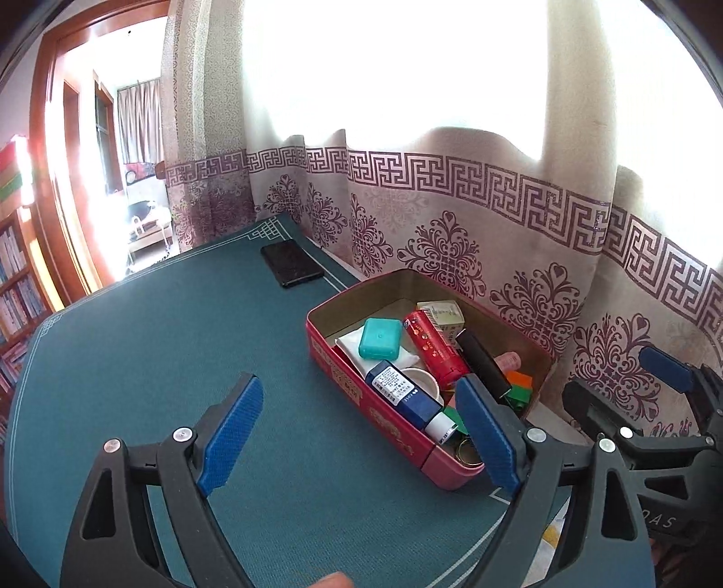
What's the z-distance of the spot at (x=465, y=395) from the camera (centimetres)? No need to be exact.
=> I'd say 10 centimetres.
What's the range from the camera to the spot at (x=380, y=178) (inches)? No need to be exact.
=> It's 13 inches away.
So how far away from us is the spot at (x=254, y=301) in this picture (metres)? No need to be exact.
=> It's roughly 0.43 metres from the lens.
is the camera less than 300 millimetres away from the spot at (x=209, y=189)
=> no
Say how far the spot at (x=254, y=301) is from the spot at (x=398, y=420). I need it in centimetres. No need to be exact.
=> ~31 centimetres
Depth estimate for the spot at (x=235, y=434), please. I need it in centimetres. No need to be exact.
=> The camera is 8 centimetres from the spot at (x=235, y=434).
